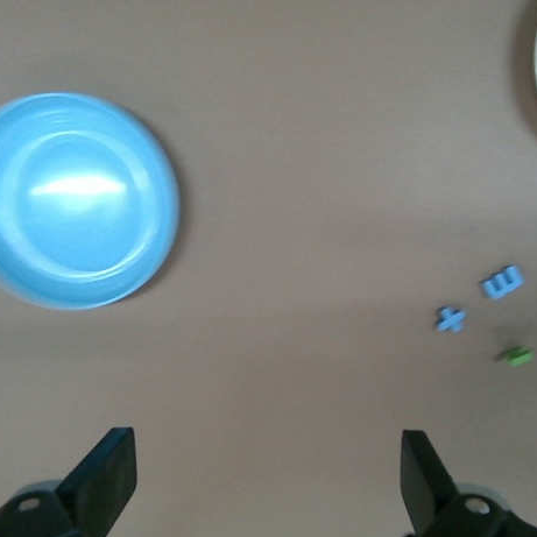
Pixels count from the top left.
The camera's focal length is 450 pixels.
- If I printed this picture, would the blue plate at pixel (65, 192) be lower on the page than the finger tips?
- no
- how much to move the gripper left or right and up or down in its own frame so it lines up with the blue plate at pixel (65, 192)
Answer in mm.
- 214 millimeters to the left, 127 millimeters up
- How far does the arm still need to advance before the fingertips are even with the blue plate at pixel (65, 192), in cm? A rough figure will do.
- about 28 centimeters
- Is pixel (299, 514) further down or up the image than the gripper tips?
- down
